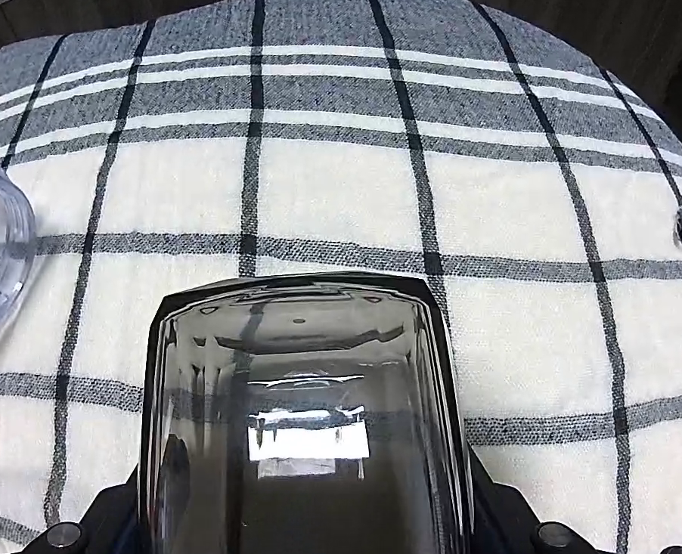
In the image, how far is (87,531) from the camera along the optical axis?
0.07 metres

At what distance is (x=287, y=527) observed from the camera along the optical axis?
7.2 cm

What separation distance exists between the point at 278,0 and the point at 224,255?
0.542 feet

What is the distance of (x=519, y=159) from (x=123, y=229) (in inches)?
5.96

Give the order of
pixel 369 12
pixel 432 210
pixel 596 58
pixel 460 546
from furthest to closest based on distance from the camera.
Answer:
pixel 596 58, pixel 369 12, pixel 432 210, pixel 460 546

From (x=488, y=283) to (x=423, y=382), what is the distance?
73 millimetres

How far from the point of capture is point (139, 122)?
0.18 metres

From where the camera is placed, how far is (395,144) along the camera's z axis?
0.565 ft

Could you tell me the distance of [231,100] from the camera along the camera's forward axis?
183 mm

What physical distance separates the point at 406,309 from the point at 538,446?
0.07m

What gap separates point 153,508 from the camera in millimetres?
75

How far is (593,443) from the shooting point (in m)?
0.12

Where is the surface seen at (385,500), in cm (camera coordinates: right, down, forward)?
(0.8, 3.9, 7.4)

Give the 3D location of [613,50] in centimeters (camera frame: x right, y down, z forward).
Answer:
(42.7, -36.3, 57.6)

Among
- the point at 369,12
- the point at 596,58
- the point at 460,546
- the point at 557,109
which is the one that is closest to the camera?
the point at 460,546

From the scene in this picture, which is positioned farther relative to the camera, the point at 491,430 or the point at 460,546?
the point at 491,430

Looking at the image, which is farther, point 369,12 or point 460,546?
point 369,12

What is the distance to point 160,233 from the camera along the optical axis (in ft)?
0.50

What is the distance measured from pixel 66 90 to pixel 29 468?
18.1cm

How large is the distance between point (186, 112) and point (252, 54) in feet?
0.15

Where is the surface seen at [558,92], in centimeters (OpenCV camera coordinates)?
(10.4, -8.9, 19.3)

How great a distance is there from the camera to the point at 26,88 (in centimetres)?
20.0

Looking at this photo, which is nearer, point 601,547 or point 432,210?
point 601,547
